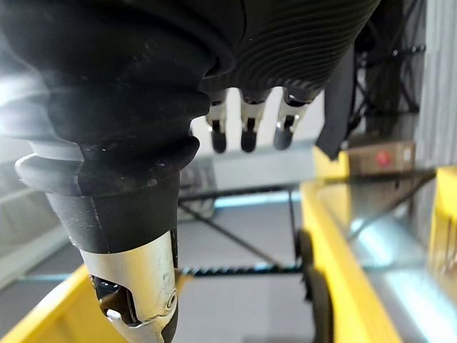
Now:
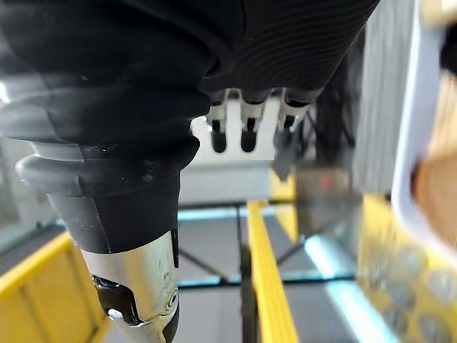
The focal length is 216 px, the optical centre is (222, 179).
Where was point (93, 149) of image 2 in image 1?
on the gripper
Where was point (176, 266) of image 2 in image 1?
on the gripper
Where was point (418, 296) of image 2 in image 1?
out of view
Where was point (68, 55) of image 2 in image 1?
on the gripper
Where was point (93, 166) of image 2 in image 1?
on the gripper
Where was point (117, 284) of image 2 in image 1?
on the gripper
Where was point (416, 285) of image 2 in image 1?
out of view
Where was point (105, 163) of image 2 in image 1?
on the gripper
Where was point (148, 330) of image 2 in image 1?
on the gripper
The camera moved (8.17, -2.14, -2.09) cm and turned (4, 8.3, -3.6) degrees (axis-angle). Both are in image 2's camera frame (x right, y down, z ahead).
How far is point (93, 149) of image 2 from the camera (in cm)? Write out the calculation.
In image 1: it moves with the camera, so can't triangulate
Depth by eye ≈ 4.9 cm
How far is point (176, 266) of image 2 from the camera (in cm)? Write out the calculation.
In image 1: it moves with the camera, so can't triangulate
Depth by eye ≈ 8.4 cm
